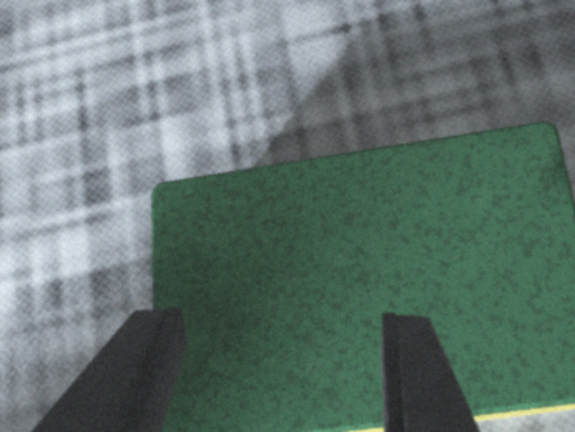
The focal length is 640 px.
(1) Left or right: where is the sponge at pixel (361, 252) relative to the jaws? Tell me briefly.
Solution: Right, judging by the image.
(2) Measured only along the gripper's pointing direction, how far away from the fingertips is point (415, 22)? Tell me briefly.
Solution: 10.9 centimeters forward.
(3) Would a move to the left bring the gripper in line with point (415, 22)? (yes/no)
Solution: no
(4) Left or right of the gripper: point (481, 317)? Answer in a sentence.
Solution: For point (481, 317), it's right.
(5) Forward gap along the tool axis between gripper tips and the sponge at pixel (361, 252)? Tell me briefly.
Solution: 2.9 centimeters ahead.
